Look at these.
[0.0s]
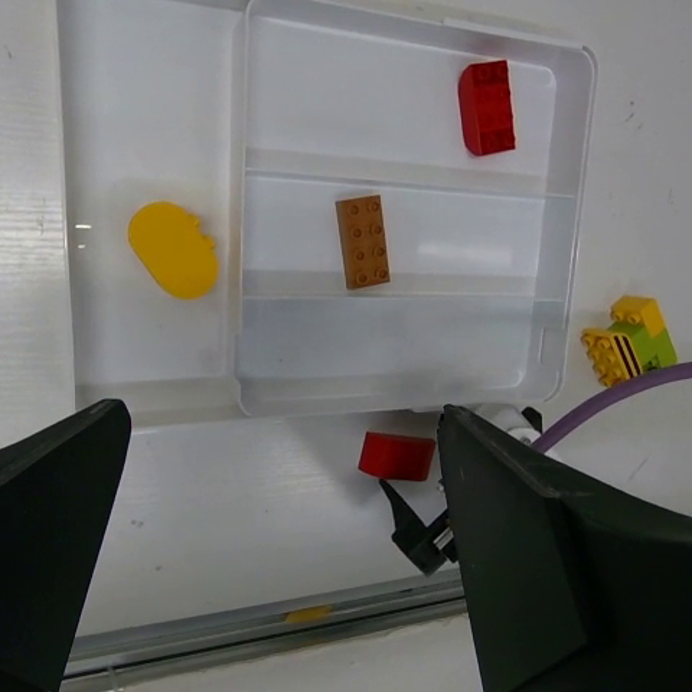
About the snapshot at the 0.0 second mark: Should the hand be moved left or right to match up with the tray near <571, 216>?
Right

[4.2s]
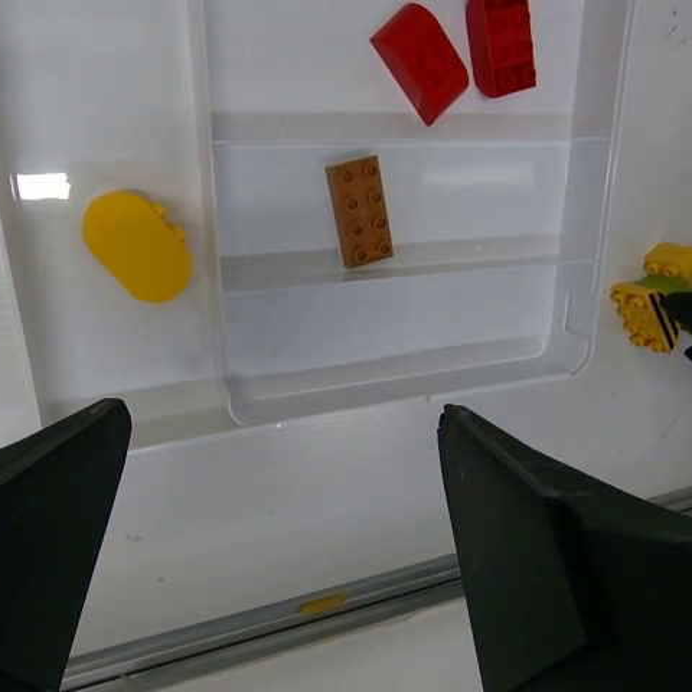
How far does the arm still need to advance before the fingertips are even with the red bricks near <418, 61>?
Roughly 25.5 centimetres

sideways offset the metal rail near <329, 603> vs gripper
2.9 centimetres right

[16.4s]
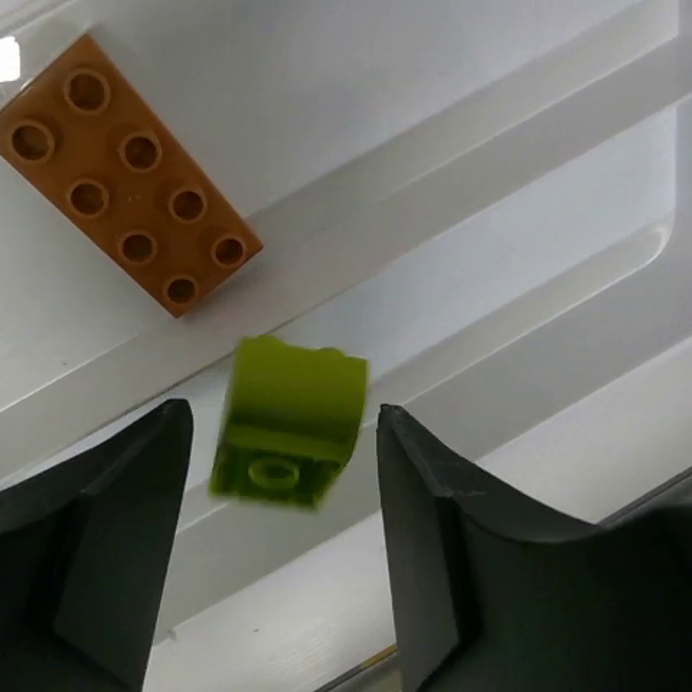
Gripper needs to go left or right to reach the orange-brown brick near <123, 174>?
Left

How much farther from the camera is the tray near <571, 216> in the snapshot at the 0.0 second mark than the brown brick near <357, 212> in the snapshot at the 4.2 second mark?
8.7 centimetres

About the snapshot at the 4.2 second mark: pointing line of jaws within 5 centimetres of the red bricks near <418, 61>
No

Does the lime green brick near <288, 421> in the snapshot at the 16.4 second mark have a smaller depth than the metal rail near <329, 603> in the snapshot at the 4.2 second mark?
Yes

